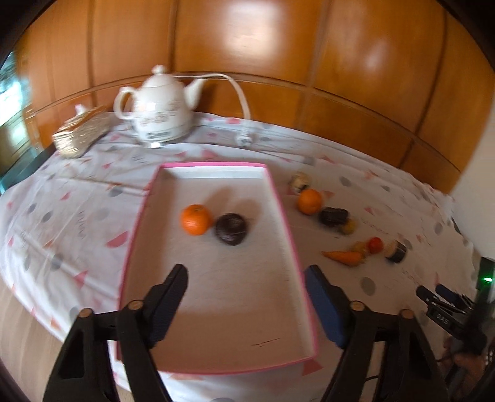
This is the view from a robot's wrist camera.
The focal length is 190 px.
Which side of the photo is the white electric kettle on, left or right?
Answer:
left
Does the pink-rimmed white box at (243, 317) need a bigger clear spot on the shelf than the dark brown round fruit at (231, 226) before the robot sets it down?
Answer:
yes
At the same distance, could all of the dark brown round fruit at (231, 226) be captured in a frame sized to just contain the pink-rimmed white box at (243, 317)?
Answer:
yes
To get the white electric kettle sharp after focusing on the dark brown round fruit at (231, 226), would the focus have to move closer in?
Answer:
no
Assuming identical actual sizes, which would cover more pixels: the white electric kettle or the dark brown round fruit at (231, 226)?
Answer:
the dark brown round fruit
